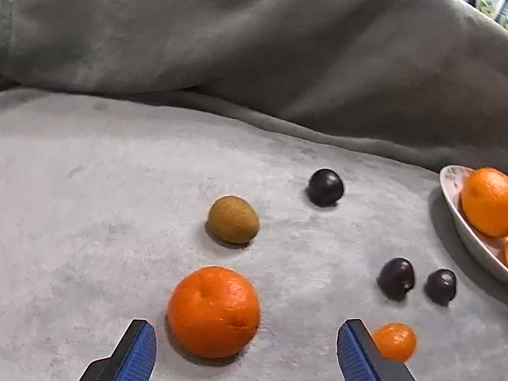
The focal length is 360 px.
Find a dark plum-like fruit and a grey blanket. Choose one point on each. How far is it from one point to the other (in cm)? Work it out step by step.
Dark plum-like fruit: pixel (323, 188), depth ≈ 25.5 cm
Grey blanket: pixel (294, 24), depth ≈ 26.4 cm
Gap in the image plane ≈ 14.3 cm
Depth gap = 26.4 - 25.5 = 0.9 cm
Straight-line distance = √(gap in the image plane² + depth gap²) = √(14.3² + 0.9²) = 14.3 cm
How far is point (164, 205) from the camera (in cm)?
21.7
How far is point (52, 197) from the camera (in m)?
0.195
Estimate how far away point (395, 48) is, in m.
0.288
